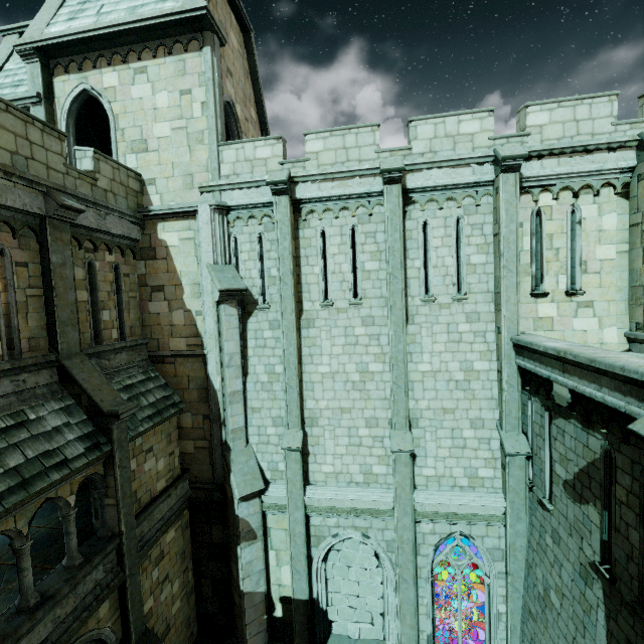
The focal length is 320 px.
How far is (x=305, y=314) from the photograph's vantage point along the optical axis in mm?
10734

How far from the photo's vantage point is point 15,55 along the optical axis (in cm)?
1291

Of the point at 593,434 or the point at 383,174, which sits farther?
the point at 383,174

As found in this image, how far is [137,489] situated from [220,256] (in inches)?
289

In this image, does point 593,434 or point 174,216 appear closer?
point 593,434

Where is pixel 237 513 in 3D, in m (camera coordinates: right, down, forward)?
(-2.64, 6.02, 10.11)

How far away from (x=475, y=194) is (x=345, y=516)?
10828 millimetres

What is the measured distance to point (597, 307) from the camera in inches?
372

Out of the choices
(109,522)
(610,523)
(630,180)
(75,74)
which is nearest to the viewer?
(610,523)

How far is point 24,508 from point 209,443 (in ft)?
18.0

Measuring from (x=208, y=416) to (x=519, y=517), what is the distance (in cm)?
1018

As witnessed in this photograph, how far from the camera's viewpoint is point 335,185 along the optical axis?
10.1 meters

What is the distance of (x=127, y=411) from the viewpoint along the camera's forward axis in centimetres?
801

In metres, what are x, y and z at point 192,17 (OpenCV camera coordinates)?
(-3.95, -9.29, 9.83)

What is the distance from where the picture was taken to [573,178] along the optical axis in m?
9.23

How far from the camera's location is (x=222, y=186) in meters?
10.5

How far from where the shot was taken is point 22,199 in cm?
722

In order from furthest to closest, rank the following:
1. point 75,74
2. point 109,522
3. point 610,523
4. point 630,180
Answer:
1. point 75,74
2. point 630,180
3. point 109,522
4. point 610,523

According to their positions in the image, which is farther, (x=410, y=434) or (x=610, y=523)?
(x=410, y=434)

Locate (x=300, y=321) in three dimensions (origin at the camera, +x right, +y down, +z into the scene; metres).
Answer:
(-0.72, -0.02, 10.76)

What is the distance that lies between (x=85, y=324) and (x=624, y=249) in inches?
608

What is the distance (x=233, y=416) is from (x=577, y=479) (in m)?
9.18

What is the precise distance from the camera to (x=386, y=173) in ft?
30.2
